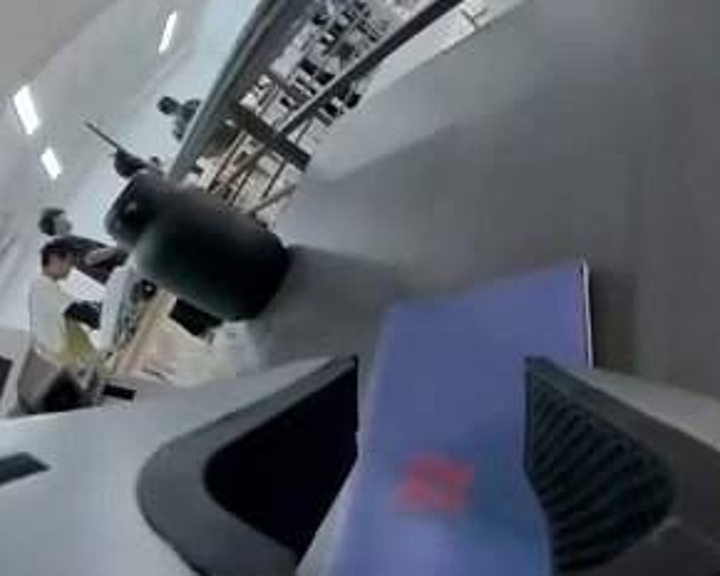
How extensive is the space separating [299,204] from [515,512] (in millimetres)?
513

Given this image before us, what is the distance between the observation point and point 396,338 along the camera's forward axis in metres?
0.25

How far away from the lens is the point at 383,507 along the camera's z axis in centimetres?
20.0

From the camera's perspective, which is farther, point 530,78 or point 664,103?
point 530,78

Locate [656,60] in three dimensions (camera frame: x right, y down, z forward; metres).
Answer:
(0.190, -0.139, 0.164)

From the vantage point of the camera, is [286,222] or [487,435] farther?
[286,222]

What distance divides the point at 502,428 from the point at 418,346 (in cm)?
8.0

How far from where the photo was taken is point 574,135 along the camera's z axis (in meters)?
0.21

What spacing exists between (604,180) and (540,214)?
0.04 meters

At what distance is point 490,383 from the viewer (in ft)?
0.60

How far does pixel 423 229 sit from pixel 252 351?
257 mm

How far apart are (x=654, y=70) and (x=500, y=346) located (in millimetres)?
200

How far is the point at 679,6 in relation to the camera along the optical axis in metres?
0.15

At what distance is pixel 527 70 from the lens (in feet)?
0.91

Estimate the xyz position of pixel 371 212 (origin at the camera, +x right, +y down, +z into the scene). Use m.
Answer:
(0.010, -0.077, 0.387)

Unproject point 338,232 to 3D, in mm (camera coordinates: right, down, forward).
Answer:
(-24, -62, 425)

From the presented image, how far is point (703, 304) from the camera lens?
0.379ft

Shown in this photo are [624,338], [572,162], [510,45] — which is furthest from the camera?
[510,45]

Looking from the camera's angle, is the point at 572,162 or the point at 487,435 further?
the point at 572,162

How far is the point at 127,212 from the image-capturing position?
39.8 cm

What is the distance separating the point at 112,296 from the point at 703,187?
7.103 feet

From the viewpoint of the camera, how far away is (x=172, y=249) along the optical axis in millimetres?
407

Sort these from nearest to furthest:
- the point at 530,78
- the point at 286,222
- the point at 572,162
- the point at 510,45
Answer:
the point at 572,162
the point at 530,78
the point at 510,45
the point at 286,222
